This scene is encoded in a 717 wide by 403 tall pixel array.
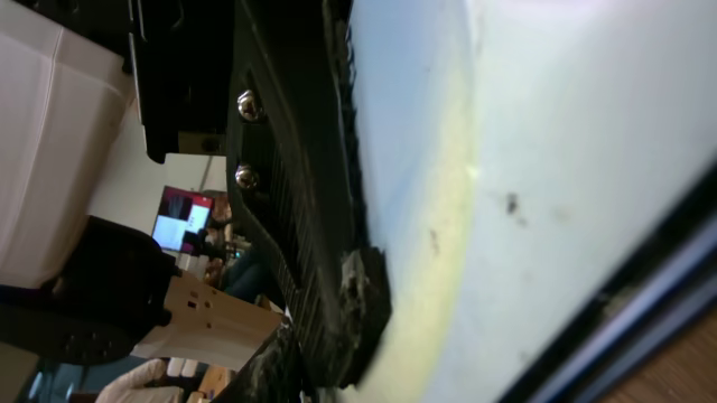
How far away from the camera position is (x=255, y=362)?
66 millimetres

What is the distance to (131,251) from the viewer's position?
286 millimetres

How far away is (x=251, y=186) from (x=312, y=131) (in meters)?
0.039

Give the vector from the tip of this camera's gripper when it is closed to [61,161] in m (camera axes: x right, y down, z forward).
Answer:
(-0.148, -0.054, 0.086)

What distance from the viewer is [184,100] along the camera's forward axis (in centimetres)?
10.5

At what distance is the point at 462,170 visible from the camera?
3.7 cm

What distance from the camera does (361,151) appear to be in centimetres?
6.0

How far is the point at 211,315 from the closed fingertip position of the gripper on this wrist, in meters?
0.253

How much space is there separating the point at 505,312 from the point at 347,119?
41 millimetres

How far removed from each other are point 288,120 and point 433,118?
2.9cm

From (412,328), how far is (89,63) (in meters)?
0.179

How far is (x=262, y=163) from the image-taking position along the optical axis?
0.309 ft

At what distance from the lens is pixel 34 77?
0.154 metres

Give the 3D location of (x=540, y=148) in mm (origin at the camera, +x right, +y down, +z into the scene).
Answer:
(15, -4, 29)

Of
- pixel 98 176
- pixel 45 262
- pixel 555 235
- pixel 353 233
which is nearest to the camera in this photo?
pixel 555 235

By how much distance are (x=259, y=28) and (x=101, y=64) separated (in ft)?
0.429

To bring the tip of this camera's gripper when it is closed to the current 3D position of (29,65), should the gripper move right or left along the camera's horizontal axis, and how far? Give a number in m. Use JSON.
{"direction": "left", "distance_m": 0.136}

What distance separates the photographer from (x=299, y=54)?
6.7cm

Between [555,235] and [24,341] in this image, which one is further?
[24,341]

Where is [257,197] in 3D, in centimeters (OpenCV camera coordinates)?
(-2.5, -0.1, 9.3)

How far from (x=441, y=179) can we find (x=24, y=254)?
0.268 metres

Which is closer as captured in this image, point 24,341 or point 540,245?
point 540,245

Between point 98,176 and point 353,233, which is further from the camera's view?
point 98,176

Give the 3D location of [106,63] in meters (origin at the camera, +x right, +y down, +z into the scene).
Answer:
(-0.107, -0.059, 0.156)

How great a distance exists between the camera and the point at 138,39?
94 millimetres

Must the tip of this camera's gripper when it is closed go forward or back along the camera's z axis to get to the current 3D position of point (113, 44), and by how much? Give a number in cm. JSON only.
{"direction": "forward", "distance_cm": 5.6}

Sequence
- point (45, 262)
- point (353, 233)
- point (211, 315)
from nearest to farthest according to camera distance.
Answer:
point (353, 233)
point (45, 262)
point (211, 315)
